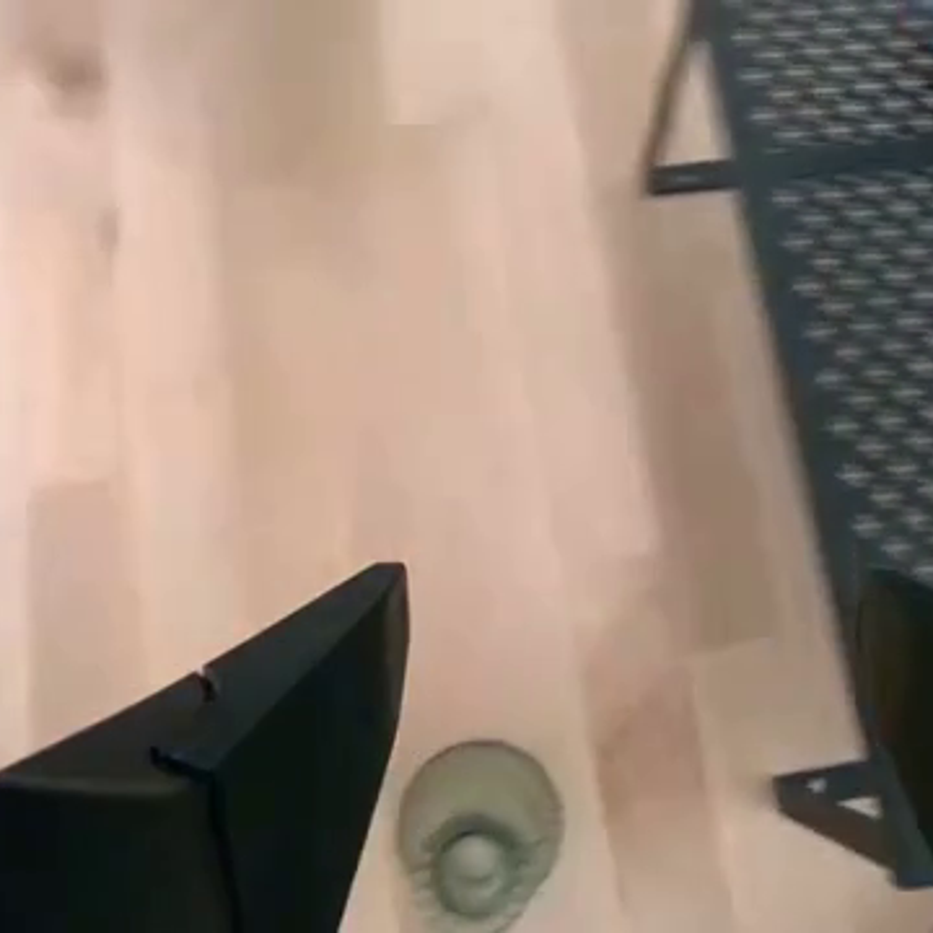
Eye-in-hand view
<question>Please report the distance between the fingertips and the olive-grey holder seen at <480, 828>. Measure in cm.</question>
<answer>25.7</answer>
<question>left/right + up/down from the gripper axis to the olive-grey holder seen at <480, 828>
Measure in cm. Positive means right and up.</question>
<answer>-4.3, -19.4</answer>
